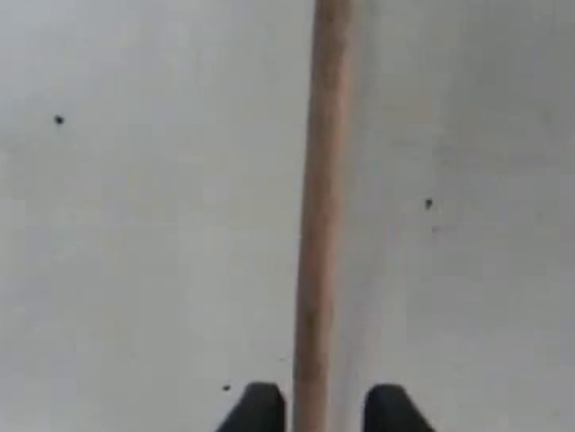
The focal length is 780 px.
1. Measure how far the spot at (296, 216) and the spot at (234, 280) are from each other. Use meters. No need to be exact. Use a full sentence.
Between the spot at (296, 216) and the spot at (234, 280), the distance is 0.02 m.
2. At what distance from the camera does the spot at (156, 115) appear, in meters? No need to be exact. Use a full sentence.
The distance from the camera to the spot at (156, 115) is 0.14 m.
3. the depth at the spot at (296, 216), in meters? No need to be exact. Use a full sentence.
The spot at (296, 216) sits 0.14 m from the camera.
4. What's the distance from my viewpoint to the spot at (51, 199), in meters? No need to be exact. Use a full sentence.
The distance from the camera to the spot at (51, 199) is 0.14 m.
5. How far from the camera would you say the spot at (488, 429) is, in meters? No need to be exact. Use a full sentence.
From where the picture was taken, the spot at (488, 429) is about 0.16 m away.
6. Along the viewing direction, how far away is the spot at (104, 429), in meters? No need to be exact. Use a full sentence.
The distance from the camera to the spot at (104, 429) is 0.16 m.
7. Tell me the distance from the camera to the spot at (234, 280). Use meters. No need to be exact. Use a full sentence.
Measured from the camera, the spot at (234, 280) is 0.15 m away.
